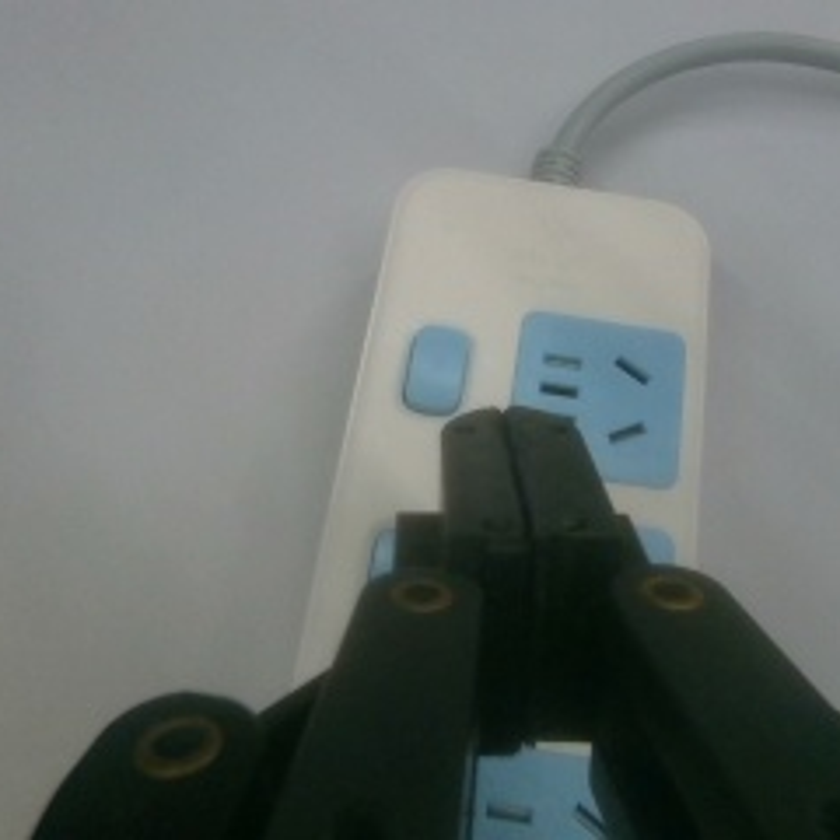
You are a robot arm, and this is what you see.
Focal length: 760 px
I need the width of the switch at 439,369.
1.3 cm

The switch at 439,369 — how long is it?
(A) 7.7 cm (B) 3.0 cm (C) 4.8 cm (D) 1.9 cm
D

